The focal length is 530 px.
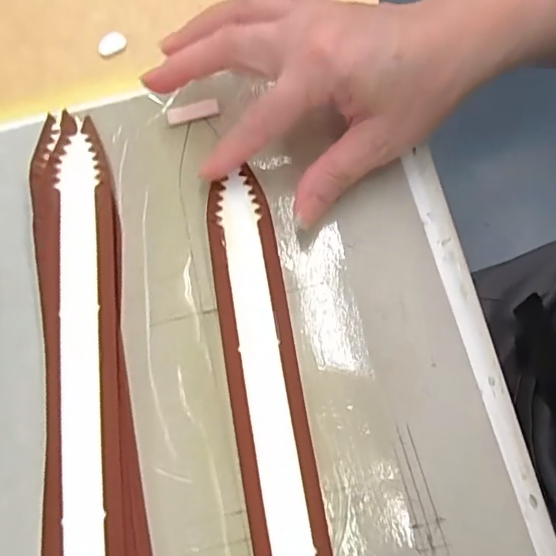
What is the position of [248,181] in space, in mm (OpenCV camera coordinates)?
(-15, -53, 299)

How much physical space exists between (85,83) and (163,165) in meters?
0.075

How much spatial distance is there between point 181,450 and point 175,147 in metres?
0.169

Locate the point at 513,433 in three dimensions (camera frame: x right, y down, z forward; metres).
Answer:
(0.115, 0.076, 0.247)

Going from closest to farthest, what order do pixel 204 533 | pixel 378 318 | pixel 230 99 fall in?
1. pixel 204 533
2. pixel 378 318
3. pixel 230 99

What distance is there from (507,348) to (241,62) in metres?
0.295

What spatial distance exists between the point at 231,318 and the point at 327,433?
77 millimetres

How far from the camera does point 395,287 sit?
0.913ft

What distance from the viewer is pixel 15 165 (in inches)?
12.77

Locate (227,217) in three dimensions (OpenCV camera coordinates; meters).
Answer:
(-0.026, -0.032, 0.293)

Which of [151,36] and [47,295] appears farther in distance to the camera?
[151,36]

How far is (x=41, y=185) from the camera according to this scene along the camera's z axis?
306 mm

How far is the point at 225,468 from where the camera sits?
26.0 centimetres

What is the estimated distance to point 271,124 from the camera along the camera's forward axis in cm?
26.6

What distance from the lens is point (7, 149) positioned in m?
0.327

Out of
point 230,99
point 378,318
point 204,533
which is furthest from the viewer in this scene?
point 230,99

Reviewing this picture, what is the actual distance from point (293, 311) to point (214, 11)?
0.158 meters

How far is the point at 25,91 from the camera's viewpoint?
1.106 ft

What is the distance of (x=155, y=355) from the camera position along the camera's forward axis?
0.916 feet

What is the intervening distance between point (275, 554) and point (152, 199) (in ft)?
0.645

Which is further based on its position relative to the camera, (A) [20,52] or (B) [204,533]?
(A) [20,52]

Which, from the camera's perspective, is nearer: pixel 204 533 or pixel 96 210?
pixel 204 533

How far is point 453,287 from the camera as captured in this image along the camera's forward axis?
0.895 ft
